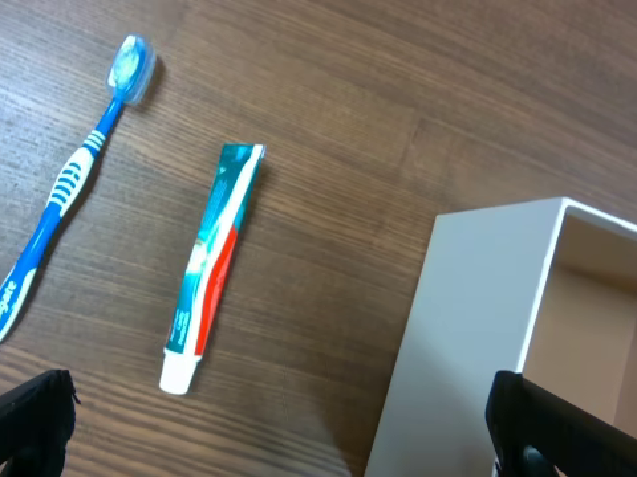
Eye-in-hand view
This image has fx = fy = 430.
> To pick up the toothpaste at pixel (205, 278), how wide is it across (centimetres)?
~2.2 centimeters
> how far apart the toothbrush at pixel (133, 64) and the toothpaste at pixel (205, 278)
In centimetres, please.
~12.0 centimeters
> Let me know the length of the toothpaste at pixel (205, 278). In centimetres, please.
~14.4 centimeters
